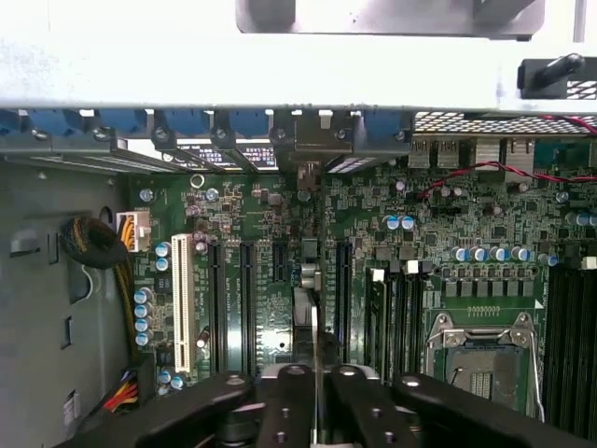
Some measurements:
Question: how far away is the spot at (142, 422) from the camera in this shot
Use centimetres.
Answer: 8.4 cm

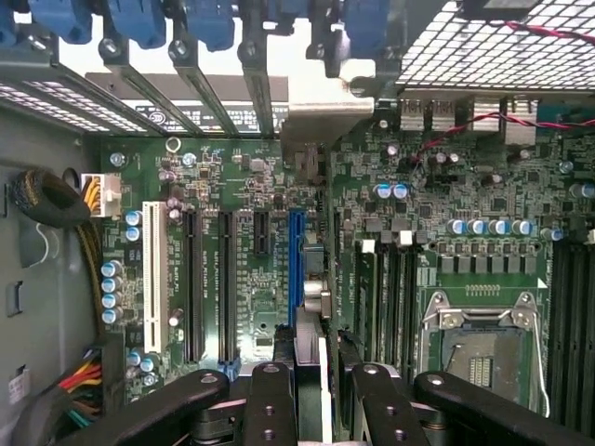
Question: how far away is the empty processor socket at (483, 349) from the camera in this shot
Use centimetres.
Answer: 22.5 cm

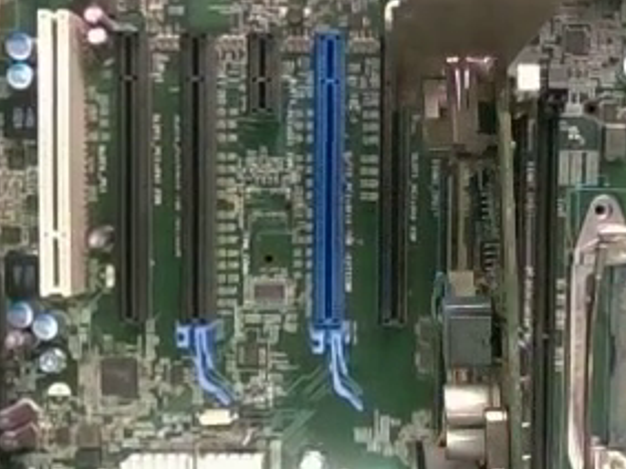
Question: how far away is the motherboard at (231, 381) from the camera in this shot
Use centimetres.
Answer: 28.3 cm

